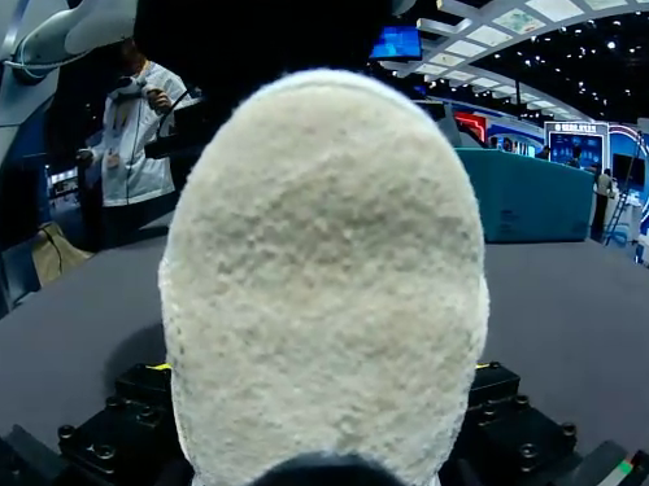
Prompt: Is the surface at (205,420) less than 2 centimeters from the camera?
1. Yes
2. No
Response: 2

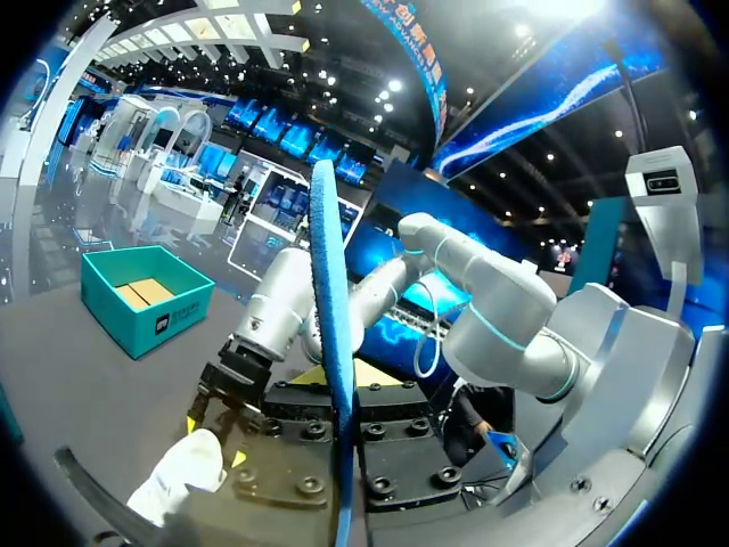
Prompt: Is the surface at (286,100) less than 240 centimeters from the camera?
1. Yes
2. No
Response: 2

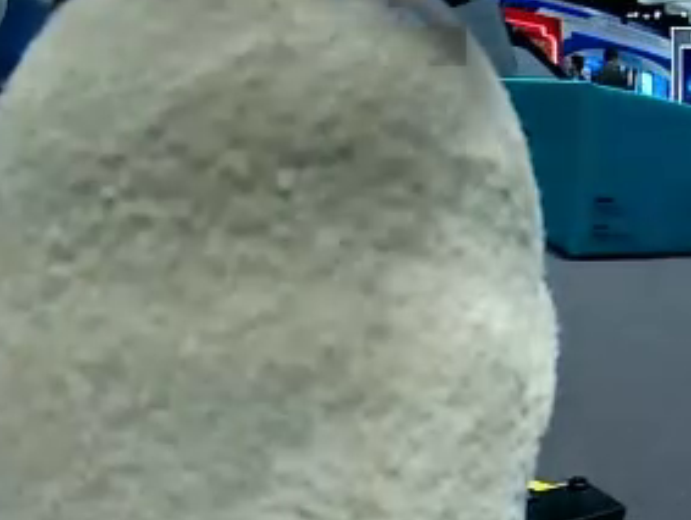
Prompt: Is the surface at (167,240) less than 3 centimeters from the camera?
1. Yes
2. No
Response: 2

